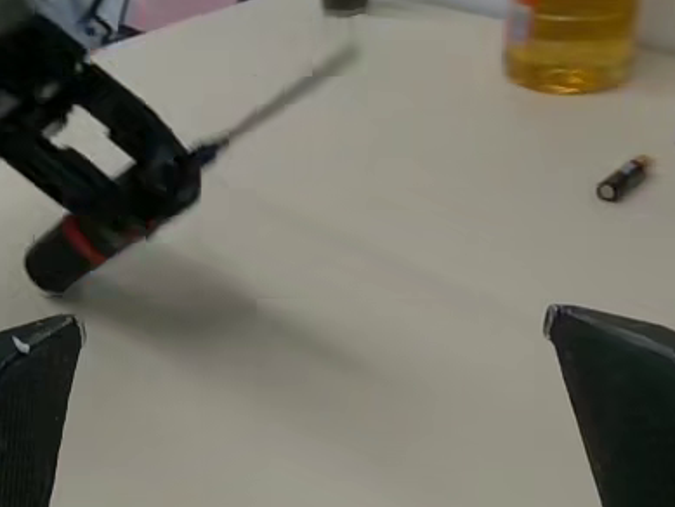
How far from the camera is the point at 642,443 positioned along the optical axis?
0.082 metres

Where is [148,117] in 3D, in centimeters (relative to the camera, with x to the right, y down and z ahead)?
(-8.8, -6.3, 31.0)

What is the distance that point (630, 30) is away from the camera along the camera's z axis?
58.1 cm

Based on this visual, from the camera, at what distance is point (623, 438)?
0.284ft

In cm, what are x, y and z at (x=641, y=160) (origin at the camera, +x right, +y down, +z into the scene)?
(19.4, -6.0, 47.0)

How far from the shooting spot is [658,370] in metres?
0.080

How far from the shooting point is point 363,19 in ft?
2.531

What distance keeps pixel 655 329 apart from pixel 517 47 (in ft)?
1.819

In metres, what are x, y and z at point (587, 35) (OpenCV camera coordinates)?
(0.195, -0.172, 0.571)

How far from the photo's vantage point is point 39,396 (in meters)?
0.078

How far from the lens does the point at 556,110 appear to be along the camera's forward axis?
570 millimetres

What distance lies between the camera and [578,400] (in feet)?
0.323

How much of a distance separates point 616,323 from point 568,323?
0.011 m

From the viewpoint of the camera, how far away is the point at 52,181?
1.004 ft
